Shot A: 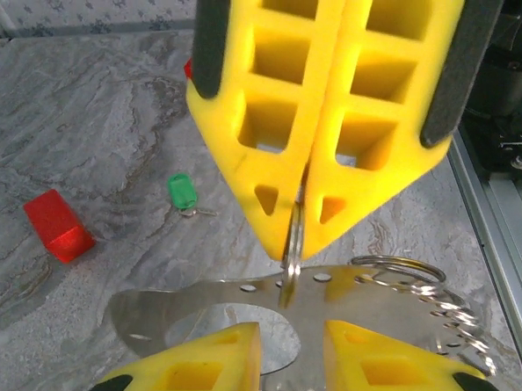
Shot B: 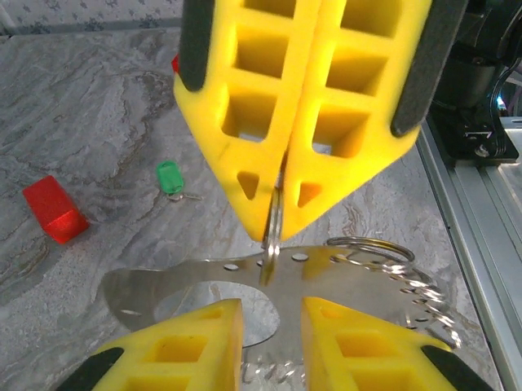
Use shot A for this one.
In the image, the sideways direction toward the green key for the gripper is left.
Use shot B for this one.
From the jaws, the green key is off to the left as seen in the photo.
